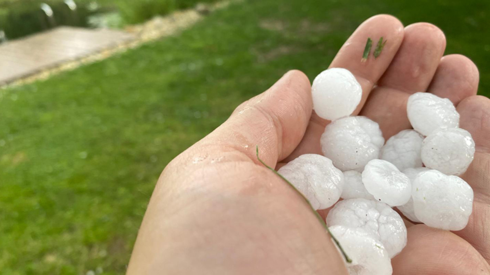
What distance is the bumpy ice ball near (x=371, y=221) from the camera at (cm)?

20.2 centimetres.

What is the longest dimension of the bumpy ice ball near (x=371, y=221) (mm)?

29 millimetres.

